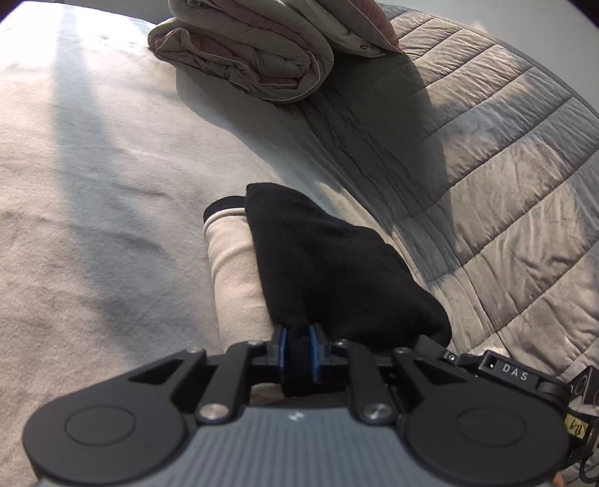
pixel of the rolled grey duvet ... <246, 56>
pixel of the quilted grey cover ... <505, 168>
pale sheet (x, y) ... <93, 180>
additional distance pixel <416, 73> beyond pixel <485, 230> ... 16.5 centimeters
